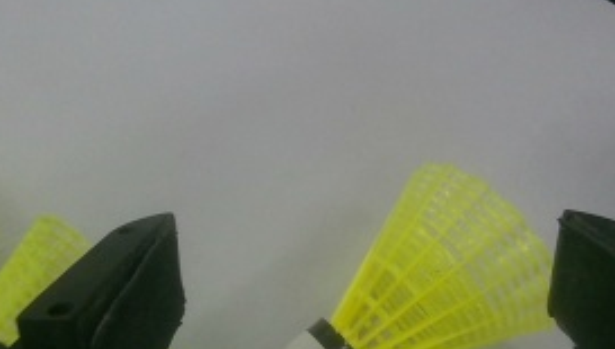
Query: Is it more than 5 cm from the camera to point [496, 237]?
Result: Yep
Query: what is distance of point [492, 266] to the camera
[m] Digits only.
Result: 0.130
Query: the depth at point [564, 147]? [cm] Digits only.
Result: 24.4
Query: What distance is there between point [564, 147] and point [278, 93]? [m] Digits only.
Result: 0.145
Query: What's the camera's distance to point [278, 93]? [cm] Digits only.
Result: 23.3
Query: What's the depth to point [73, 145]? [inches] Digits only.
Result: 7.7
